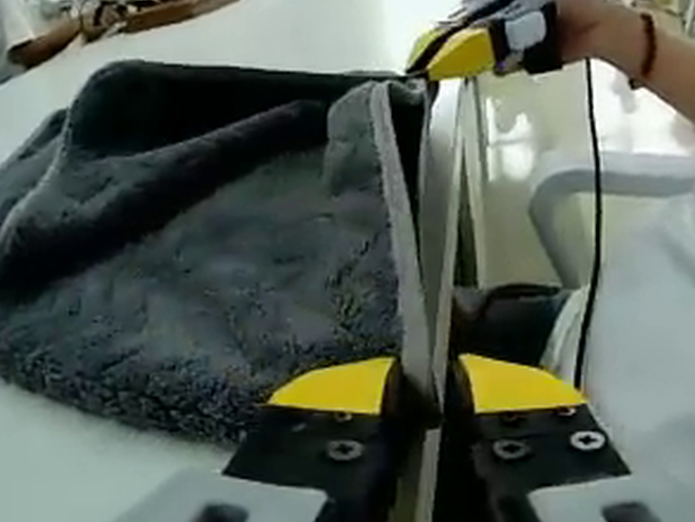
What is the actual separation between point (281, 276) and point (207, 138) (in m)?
0.11

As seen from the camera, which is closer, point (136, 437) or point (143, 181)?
point (136, 437)

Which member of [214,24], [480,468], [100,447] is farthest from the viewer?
[214,24]

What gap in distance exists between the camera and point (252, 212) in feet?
0.73

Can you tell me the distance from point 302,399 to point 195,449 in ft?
0.20

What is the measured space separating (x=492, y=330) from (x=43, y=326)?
1.019 feet

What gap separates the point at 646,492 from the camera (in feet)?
0.20

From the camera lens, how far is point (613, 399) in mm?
225

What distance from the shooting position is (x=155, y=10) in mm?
1249

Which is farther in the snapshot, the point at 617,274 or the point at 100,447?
the point at 617,274

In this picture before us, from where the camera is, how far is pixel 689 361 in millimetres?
201

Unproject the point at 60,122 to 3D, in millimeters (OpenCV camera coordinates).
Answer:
(-246, -99, 364)

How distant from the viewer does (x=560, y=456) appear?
75 millimetres

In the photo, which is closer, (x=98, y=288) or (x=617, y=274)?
(x=98, y=288)

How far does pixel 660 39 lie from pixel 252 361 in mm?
414

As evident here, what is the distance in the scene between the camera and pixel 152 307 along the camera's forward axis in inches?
6.86

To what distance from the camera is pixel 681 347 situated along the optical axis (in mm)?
210

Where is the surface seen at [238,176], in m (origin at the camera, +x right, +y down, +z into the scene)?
(-0.056, -0.041, 0.252)

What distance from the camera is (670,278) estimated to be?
0.24 m

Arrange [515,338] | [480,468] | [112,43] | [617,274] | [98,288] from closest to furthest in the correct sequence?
[480,468] → [98,288] → [617,274] → [515,338] → [112,43]

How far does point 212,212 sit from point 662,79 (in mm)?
381

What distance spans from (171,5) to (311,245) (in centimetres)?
135.4

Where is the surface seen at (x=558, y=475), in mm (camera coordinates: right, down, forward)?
(31, 36, 70)
